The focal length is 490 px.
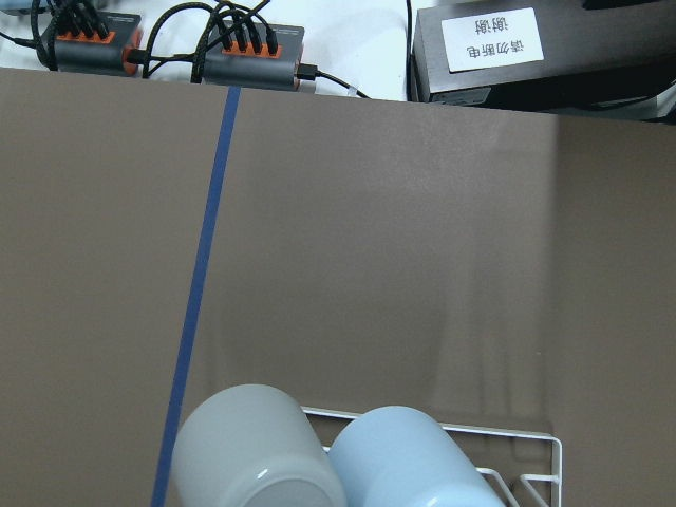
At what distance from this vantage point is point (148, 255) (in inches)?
14.72

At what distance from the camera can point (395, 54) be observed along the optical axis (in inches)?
19.41

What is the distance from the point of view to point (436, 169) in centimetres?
36.7

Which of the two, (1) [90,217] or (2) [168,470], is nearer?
(2) [168,470]

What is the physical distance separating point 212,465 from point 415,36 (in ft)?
1.33

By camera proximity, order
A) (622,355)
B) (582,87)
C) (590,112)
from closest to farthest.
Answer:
1. (622,355)
2. (582,87)
3. (590,112)

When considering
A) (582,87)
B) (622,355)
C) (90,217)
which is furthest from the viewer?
(582,87)

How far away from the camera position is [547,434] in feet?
1.09

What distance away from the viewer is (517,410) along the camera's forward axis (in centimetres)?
33.7

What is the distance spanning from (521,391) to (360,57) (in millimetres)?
349

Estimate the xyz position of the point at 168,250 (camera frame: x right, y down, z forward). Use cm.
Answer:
(-13.0, -0.1, 37.3)

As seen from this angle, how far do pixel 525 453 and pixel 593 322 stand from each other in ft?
0.34

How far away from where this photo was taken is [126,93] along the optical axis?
395 mm

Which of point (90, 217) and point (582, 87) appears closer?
point (90, 217)

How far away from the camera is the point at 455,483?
0.632ft

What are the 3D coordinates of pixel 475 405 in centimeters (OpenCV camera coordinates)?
(9.5, 10.6, 34.0)

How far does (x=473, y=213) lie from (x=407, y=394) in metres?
0.14

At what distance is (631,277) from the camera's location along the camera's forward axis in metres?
0.35

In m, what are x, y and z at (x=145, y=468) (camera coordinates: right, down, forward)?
(-0.139, 0.155, 0.349)

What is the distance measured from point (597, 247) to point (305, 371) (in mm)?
227

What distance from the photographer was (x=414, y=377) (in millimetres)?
346

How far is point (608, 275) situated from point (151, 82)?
14.94 inches
